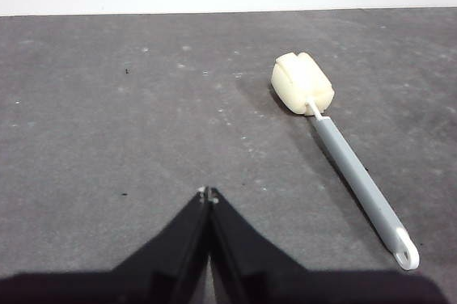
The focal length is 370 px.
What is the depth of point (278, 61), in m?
0.436
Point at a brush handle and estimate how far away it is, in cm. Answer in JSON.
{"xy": [384, 219], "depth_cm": 26.4}
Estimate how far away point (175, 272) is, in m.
0.077
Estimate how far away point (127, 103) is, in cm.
43.0
